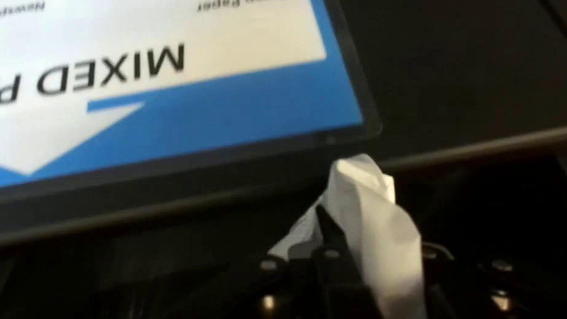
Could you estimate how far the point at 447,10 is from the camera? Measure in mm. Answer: 221 mm or so.
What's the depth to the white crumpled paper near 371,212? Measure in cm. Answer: That's 13.3 cm.
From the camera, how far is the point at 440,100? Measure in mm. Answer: 193 mm, roughly.
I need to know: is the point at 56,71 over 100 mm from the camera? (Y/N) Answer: Y
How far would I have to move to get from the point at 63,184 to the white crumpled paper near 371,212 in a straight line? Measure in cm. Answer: Around 12.8 cm, point to point.
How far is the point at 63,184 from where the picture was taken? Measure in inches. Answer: I'd estimate 7.3 in.
